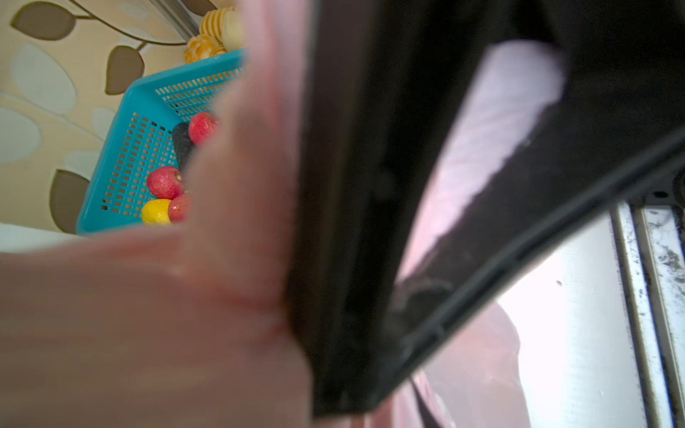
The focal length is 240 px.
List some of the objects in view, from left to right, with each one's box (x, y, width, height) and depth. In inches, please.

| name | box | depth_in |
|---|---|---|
| teal plastic basket | [77, 50, 166, 185] | 16.3 |
| yellow toy lemon | [141, 199, 30, 25] | 15.1 |
| red toy fruit | [146, 166, 38, 34] | 15.6 |
| red toy fruit | [168, 193, 22, 30] | 14.3 |
| black object | [172, 122, 24, 50] | 16.8 |
| red toy fruit | [188, 112, 30, 34] | 15.7 |

